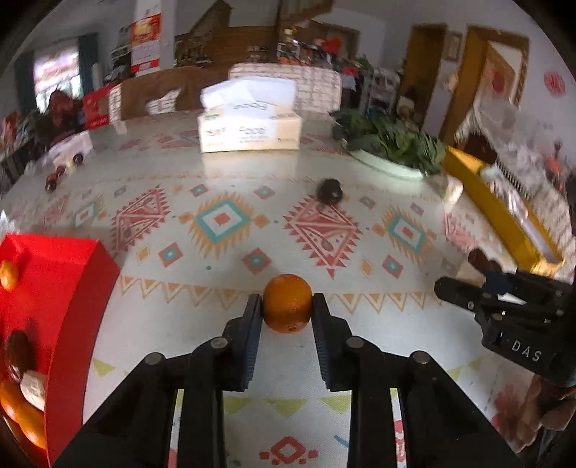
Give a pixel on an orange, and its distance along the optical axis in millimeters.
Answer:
(287, 304), 104 millimeters

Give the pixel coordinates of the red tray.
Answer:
[64,273]

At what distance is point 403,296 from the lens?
14.9 centimetres

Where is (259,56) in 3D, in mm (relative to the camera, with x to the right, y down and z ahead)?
(-390, -2624, 2290)

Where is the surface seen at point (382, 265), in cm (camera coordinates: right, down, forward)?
(7.8, 1.9, 16.9)

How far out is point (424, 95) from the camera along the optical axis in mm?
2131

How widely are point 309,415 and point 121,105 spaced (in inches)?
38.03

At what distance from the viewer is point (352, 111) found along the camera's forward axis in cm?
33.0

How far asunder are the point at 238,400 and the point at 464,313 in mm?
188

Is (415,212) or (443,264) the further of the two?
(415,212)

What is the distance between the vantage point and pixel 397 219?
213mm

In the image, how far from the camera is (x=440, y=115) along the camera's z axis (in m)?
1.880

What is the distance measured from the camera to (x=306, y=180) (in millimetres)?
242

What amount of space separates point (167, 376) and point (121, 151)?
1.302ft

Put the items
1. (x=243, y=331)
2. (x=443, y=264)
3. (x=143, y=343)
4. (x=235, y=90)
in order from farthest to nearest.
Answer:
(x=235, y=90)
(x=443, y=264)
(x=143, y=343)
(x=243, y=331)

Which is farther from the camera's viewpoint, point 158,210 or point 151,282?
point 158,210

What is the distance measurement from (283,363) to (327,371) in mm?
54

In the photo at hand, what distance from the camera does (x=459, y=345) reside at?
0.390 feet

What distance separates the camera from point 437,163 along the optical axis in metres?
0.280
